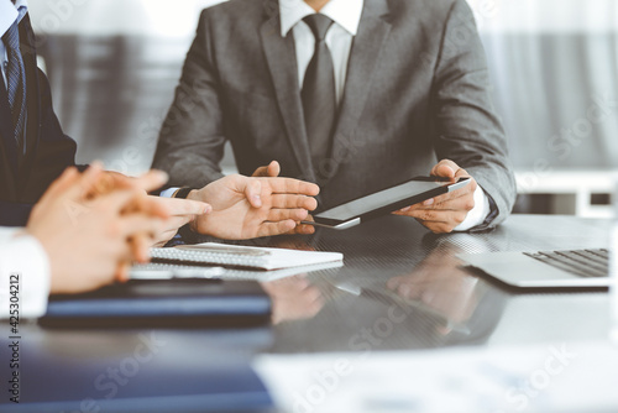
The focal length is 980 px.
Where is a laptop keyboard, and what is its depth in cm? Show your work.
Position in the image: (576, 261)
Edges: (524, 254), (608, 265)
Size in pixels = sqrt((608 - 524)^2 + (265 - 254)^2) = 85 px
True size ≈ 10.5 cm
Depth = focal length * true size / size in pixels = 980 * 10.5 / 85 = 121.1 cm
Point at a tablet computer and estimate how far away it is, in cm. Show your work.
Position in the image: (386, 202)
Edges: (303, 223), (469, 178)
Size in pixels = sqrt((469 - 303)^2 + (223 - 178)^2) = 172 px
True size ≈ 24.6 cm
Depth = focal length * true size / size in pixels = 980 * 24.6 / 172 = 140.2 cm
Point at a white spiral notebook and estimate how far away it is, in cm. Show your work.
Position in the image: (242, 257)
Edges: (151, 252), (341, 260)
Size in pixels = sqrt((341 - 151)^2 + (260 - 252)^2) = 190 px
True size ≈ 23.7 cm
Depth = focal length * true size / size in pixels = 980 * 23.7 / 190 = 122.2 cm
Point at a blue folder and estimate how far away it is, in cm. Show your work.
Position in the image: (163, 306)
Edges: (47, 310), (270, 301)
Size in pixels = sqrt((270 - 47)^2 + (310 - 301)^2) = 223 px
True size ≈ 22.0 cm
Depth = focal length * true size / size in pixels = 980 * 22.0 / 223 = 96.7 cm
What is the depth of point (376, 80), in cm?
204.5
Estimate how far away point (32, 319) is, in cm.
97.4
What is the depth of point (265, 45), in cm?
210.1
